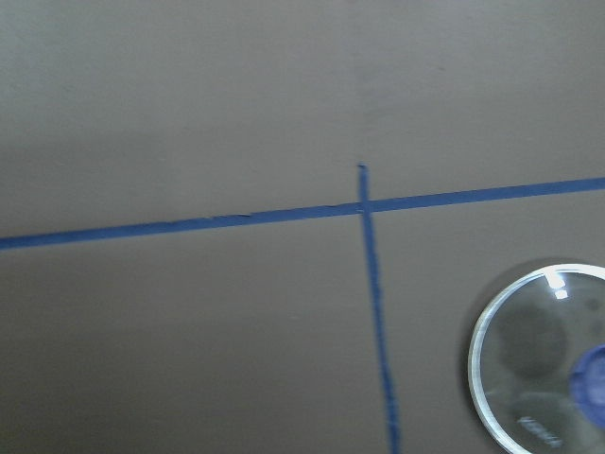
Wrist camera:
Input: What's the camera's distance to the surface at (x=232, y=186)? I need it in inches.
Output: It's roughly 15 inches from the lens.
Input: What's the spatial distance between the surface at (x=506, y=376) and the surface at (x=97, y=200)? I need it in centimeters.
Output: About 38 centimeters.
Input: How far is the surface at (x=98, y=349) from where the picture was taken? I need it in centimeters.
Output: It's about 37 centimeters away.
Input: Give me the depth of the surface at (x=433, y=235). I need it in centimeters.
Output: Around 37 centimeters.
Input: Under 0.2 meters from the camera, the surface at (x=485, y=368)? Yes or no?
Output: No.
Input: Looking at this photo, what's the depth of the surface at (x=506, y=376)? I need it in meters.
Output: Roughly 0.37 meters.
